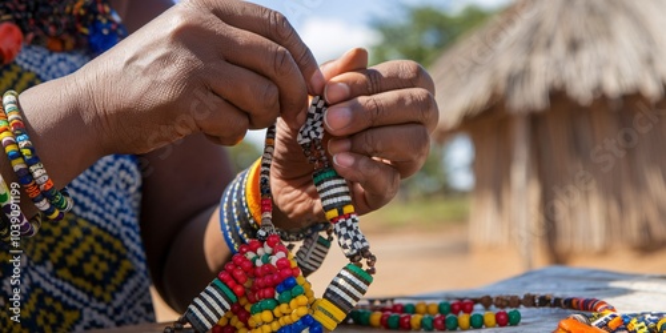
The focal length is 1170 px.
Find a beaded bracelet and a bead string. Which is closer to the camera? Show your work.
Beaded bracelet: pixel (236, 213), depth ≈ 81.5 cm
Bead string: pixel (333, 189), depth ≈ 73.4 cm
Comparison: 73.4 < 81.5
Closer to the camera: bead string
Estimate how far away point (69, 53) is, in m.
0.880
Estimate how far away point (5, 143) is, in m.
0.666
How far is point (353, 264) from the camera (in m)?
0.709
